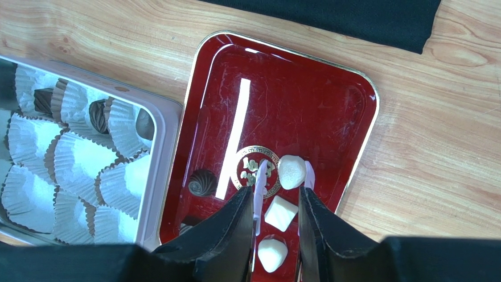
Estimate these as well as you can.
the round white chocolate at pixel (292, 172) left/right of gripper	right
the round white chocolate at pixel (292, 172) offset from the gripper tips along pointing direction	8 centimetres
